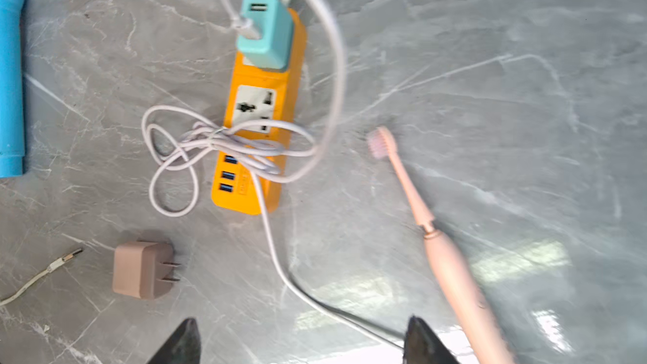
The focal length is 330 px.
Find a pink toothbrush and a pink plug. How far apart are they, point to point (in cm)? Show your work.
Pink toothbrush: at (448, 268), depth ≈ 23.1 cm
Pink plug: at (140, 268), depth ≈ 28.7 cm
Offset across the image ≈ 24.4 cm
Depth offset = 28.7 - 23.1 = 5.6 cm
Straight-line distance = √(offset across the image² + depth offset²) = √(24.4² + 5.6²) = 25.0 cm
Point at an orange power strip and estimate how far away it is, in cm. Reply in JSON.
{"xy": [245, 197], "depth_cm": 26.4}
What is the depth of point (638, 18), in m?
0.231
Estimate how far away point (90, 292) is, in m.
0.332
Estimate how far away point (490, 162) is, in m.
0.248
